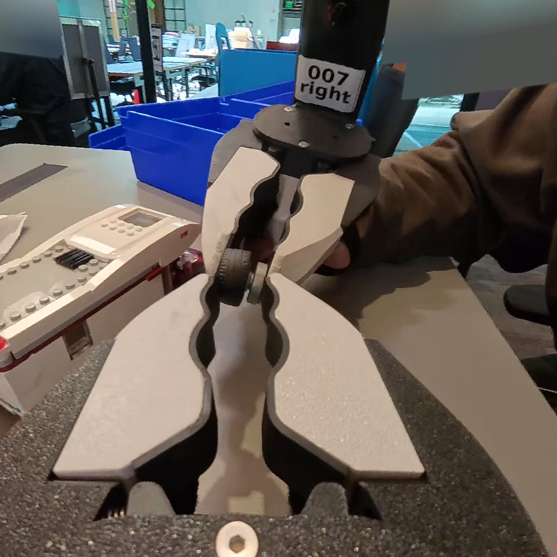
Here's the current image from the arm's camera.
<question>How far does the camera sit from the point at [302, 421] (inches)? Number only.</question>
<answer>2.8</answer>
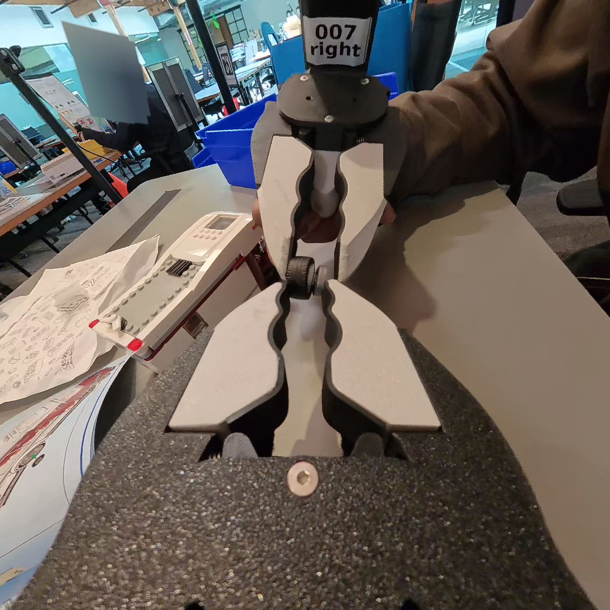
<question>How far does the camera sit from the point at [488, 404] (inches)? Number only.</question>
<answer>6.4</answer>
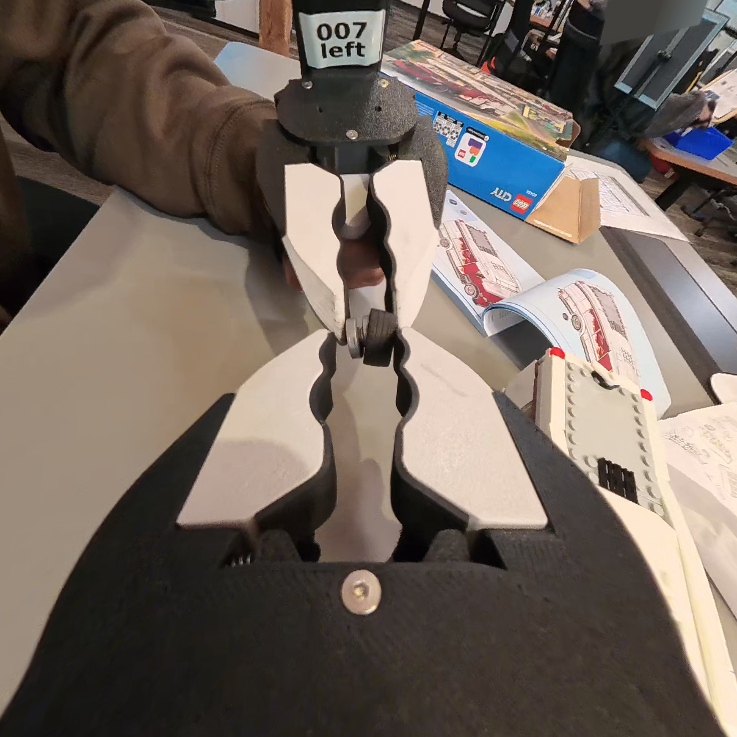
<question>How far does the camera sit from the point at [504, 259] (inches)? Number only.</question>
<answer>14.4</answer>
